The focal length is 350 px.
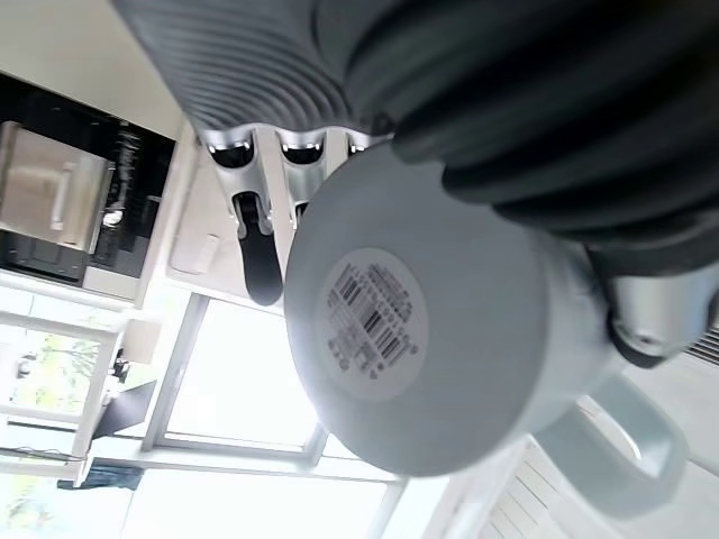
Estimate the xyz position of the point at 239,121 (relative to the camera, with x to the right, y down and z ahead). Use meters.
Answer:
(-0.034, -0.045, 0.094)

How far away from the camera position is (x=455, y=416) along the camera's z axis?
0.254 ft

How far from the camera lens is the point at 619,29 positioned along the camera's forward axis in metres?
0.040

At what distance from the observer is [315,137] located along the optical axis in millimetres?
113

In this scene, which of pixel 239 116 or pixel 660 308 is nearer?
pixel 660 308

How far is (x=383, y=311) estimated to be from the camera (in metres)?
0.091

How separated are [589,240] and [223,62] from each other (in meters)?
0.075

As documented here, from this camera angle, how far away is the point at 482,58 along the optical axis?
0.157ft

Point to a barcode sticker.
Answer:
(376, 323)

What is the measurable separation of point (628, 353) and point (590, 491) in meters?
0.037

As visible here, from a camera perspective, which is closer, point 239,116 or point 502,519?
point 239,116

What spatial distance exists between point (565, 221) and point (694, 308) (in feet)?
0.111

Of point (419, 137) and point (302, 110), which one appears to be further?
point (302, 110)

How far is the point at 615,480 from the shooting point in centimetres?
8.7

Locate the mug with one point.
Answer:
(438, 326)

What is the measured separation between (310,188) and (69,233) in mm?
1254

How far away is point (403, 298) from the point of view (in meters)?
0.088

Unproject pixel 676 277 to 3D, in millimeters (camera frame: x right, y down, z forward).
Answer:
(55, -2, 61)

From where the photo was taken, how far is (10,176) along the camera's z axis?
3.097 ft
